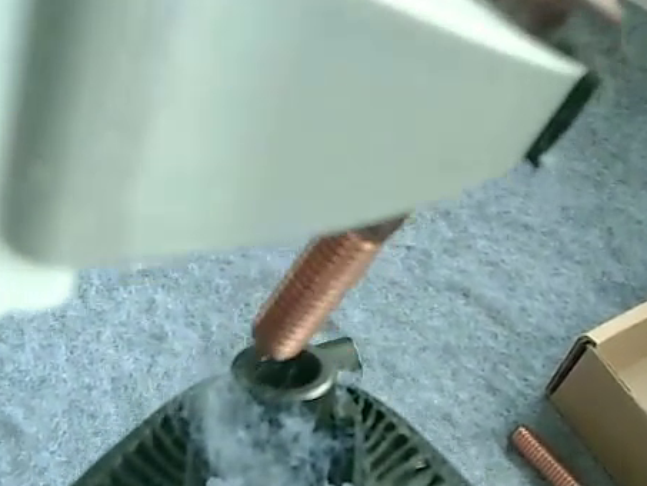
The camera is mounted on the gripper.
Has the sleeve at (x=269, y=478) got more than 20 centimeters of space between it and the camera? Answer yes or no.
No.
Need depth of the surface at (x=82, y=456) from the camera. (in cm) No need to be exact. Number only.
21
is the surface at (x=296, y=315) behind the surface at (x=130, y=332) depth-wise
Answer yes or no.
No.
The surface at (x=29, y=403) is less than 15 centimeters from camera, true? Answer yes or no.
No.
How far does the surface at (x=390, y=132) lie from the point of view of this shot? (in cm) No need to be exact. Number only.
4
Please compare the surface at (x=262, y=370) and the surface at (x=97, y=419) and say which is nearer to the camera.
surface at (x=262, y=370)
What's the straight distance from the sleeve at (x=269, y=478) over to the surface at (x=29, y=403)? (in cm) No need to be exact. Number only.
15
